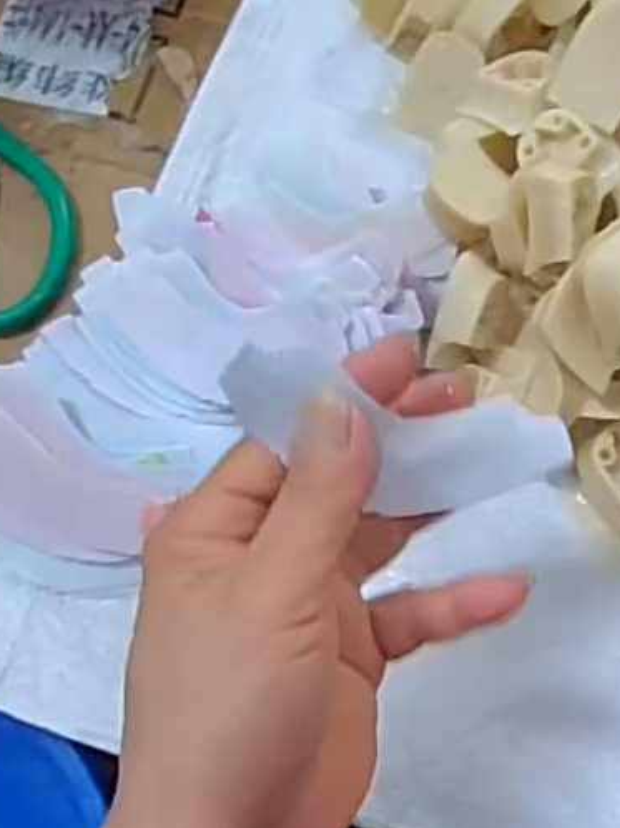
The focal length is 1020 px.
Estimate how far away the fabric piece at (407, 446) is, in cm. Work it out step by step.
Edge pixels: (225, 395), (571, 482)
Real size ~ 9.9 cm
Apparent size = sqrt((571 - 225)**2 + (482 - 395)**2) = 357 px
Distance = focal length * real size / apparent size = 1020 * 9.9 / 357 = 28.3 cm
